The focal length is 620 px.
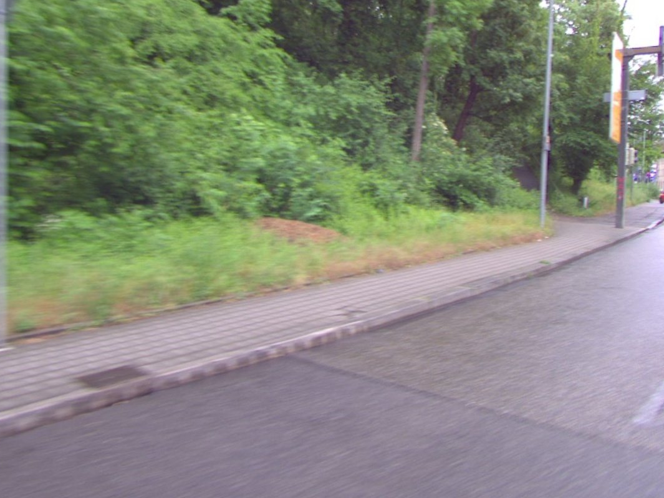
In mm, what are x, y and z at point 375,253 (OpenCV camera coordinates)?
(718, 61, 10276)

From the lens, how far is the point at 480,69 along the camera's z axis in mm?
24588

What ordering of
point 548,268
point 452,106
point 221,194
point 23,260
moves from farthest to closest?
1. point 452,106
2. point 548,268
3. point 221,194
4. point 23,260

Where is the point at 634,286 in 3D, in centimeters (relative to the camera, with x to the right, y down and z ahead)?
(477, 56, 1002)

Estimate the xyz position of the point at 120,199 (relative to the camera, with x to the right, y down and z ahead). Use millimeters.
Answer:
(-3560, -807, 10259)

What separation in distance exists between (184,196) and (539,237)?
975cm

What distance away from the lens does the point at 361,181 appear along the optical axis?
52.6ft

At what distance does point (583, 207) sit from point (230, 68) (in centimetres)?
1987

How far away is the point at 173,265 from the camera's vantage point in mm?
7839

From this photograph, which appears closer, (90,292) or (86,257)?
(90,292)

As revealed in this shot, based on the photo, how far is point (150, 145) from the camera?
10108 millimetres

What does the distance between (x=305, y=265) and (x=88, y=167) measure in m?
4.09

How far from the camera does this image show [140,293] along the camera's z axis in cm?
690

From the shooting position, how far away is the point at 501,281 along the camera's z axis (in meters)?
9.99

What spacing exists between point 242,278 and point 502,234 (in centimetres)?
872

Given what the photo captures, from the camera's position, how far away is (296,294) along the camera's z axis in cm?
786

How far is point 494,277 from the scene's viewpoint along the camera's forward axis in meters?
9.94

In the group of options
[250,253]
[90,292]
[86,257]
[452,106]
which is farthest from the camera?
[452,106]

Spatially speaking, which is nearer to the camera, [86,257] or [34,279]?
[34,279]

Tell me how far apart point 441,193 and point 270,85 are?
251 inches

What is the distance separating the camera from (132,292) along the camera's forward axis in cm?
660

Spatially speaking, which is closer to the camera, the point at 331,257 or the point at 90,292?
the point at 90,292

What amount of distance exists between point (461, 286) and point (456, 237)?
4.17 m
